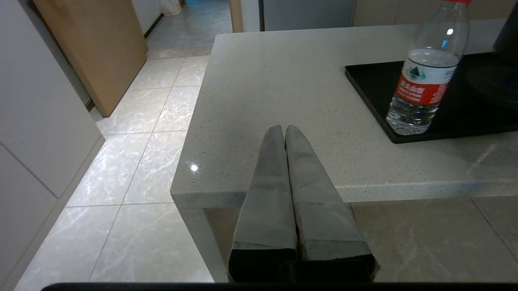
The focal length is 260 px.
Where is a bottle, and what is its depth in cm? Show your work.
Pixel: (438, 45)
Edge pixels: (408, 56), (453, 74)
Span in the image = √((453 − 408)² + (74 − 56)²) = 48 px
True span ≈ 6.5 cm
Depth = focal length × true span / span in the image = 260 × 6.5 / 48 = 35.2 cm
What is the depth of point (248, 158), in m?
0.43
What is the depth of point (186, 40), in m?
3.21
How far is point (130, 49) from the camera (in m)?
2.49
